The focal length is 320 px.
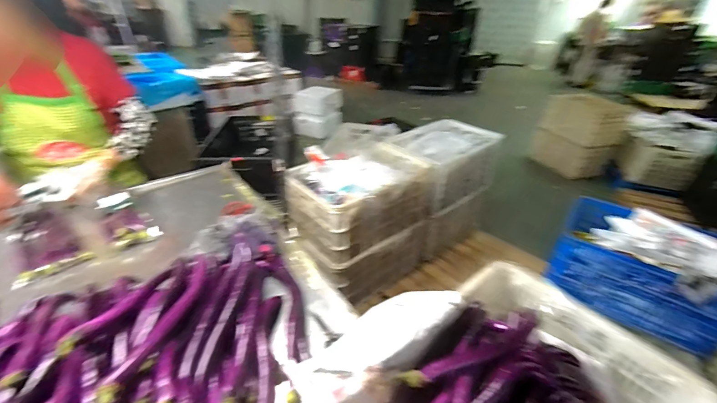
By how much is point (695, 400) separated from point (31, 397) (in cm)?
102.2

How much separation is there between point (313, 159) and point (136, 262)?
77.4cm

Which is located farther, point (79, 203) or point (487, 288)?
point (79, 203)

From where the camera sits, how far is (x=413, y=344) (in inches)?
22.90

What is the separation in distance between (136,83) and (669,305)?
10.371 ft

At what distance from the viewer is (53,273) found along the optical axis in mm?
862

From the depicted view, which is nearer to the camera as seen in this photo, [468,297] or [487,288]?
[468,297]

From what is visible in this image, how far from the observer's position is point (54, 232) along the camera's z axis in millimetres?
1021

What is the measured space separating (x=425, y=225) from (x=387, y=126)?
0.964m

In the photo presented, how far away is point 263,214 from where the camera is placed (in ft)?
3.416

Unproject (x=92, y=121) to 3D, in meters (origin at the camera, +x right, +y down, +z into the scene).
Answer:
(-0.944, -0.283, 1.140)

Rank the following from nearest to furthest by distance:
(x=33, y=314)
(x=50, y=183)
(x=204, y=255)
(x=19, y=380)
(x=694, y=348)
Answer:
(x=19, y=380), (x=33, y=314), (x=204, y=255), (x=50, y=183), (x=694, y=348)

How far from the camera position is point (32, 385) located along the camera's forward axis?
0.464 meters

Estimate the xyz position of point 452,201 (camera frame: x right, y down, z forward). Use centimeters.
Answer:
(53.0, 0.1, 181.2)

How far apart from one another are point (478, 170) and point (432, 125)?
1.300ft

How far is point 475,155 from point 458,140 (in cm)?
13.4

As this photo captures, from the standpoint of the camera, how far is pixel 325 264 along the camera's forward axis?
53.58 inches

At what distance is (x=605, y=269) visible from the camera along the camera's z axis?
1326 mm

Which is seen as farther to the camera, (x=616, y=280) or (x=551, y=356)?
(x=616, y=280)

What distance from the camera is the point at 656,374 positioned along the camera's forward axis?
57.2 centimetres

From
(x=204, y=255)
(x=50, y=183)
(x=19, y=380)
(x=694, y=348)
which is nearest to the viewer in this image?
(x=19, y=380)

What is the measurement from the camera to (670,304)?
1.259 metres

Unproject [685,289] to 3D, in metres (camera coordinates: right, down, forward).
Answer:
(1.183, 0.318, 1.162)
